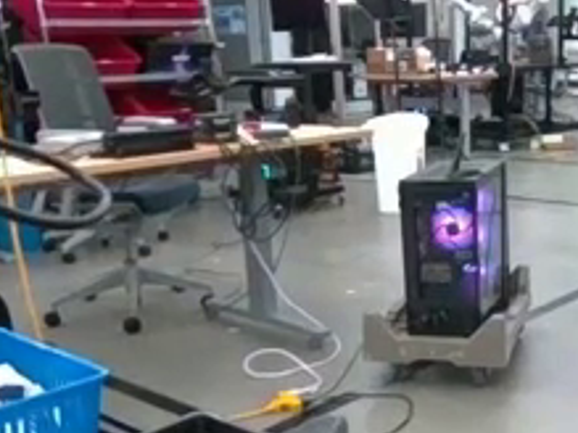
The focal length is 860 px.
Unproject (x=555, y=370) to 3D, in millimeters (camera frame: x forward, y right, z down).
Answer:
(2409, 783, 454)

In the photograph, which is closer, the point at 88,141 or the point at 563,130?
the point at 88,141

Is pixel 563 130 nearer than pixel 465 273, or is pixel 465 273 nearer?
pixel 465 273

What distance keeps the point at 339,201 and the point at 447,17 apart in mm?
1199

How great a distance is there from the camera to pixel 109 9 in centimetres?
421.1

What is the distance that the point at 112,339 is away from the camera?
126.45 inches

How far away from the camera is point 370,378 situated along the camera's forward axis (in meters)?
2.531

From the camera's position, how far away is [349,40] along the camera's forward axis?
198.17 inches

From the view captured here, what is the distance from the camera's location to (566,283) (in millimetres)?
3211

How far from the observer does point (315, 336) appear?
112.80 inches

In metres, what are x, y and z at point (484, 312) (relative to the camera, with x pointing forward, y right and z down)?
(2.533, 0.592, 0.291)

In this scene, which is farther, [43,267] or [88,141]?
[43,267]

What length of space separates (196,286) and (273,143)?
886 millimetres

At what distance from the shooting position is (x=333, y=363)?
8.917 ft

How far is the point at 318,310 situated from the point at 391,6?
2267 millimetres

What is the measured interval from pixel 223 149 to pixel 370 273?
1144mm

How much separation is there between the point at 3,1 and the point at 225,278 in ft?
5.170

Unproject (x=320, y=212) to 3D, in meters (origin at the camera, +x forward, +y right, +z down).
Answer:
(4.775, 0.190, -0.017)

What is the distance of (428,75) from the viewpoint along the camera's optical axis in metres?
4.839

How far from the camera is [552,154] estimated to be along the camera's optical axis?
4875 millimetres

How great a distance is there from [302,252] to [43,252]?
1.125 meters
